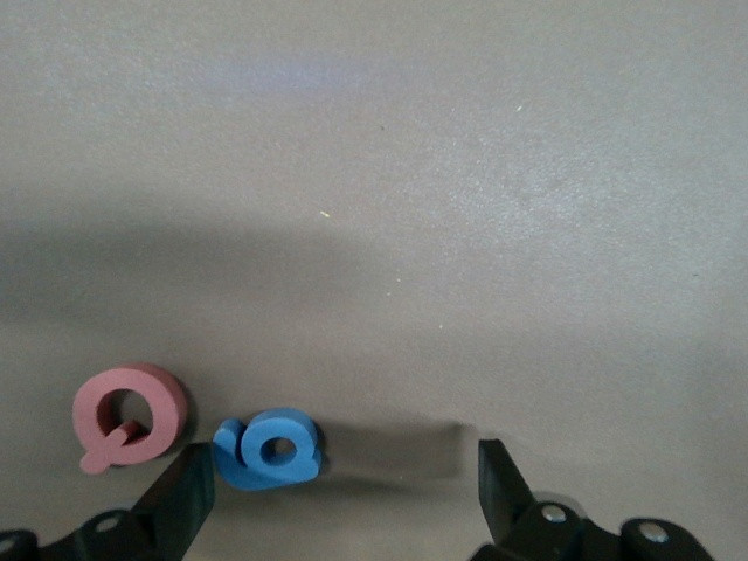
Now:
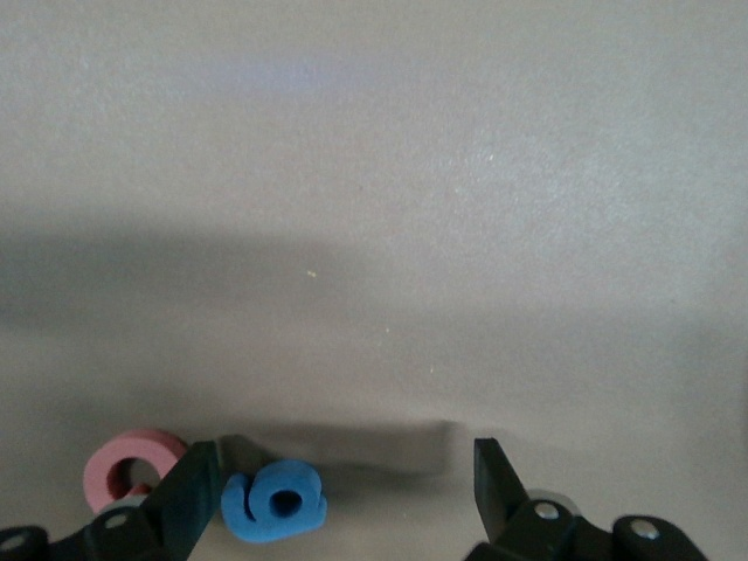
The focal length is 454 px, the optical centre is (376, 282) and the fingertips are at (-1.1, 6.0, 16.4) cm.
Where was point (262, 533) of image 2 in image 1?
[253, 480]
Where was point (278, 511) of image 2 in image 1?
[271, 459]
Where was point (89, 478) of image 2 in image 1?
[79, 407]
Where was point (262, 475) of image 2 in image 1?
[256, 421]
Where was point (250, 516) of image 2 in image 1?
[241, 461]
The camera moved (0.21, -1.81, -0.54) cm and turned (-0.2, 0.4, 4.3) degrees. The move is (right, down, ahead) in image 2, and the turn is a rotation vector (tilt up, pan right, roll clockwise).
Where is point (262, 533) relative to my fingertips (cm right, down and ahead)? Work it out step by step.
Match in image 1: (253, 480)
Lens distortion: small
Corrected for the turn = (253, 480) rotated by (0.2, -0.4, -4.3) degrees = (265, 487)
Shift in y = 487 - 533 = -46 px
Pixels from centre = 487 - 282 = 205 px
Depth = (focal length * move down - pixels from centre * move ahead) / shift = (454 * (-1.81) - 205 * (-0.54)) / (-46) = (-821.74 - (-110.7)) / (-46) = -711.04 / (-46) = 15.5 cm
Right of the camera = (x - centre x) * depth / focal length = (262 - 376) * 15.5 / 454 = -3.9 cm
Down from the camera = (y - centre y) * depth / focal length = (533 - 282) * 15.5 / 454 = 8.6 cm
From the fingertips = (right, down, depth) - fingertips = (-3.9, 8.6, 15.5) - (-1.1, 6.0, 16.4) = (-2.8, 2.6, -0.9) cm
Is that point where the fingertips would close? no
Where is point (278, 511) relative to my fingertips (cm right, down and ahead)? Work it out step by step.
Match in image 1: (271, 459)
Lens distortion: small
Corrected for the turn = (271, 459) rotated by (0.2, -0.4, -4.3) degrees = (281, 465)
Shift in y = 465 - 511 = -46 px
Pixels from centre = 465 - 282 = 183 px
Depth = (focal length * move down - pixels from centre * move ahead) / shift = (454 * (-1.81) - 183 * (-0.54)) / (-46) = (-821.74 - (-98.82)) / (-46) = -722.92 / (-46) = 15.7 cm
Right of the camera = (x - centre x) * depth / focal length = (278 - 376) * 15.7 / 454 = -3.4 cm
Down from the camera = (y - centre y) * depth / focal length = (511 - 282) * 15.7 / 454 = 7.9 cm
From the fingertips = (right, down, depth) - fingertips = (-3.4, 7.9, 15.7) - (-1.1, 6.0, 16.4) = (-2.3, 1.9, -0.7) cm
Is that point where the fingertips would close? no
